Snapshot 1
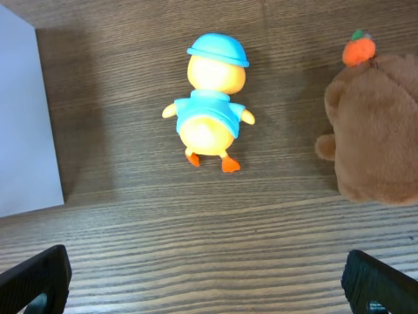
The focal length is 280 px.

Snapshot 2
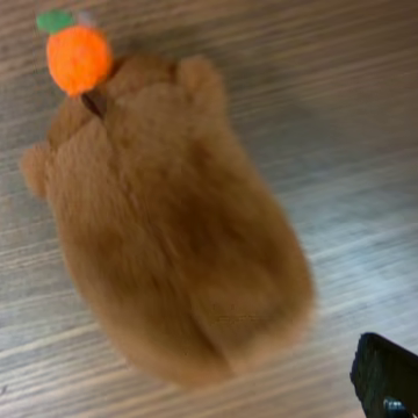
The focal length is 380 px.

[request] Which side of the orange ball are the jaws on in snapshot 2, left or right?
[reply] right
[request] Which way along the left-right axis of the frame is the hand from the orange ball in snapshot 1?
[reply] left
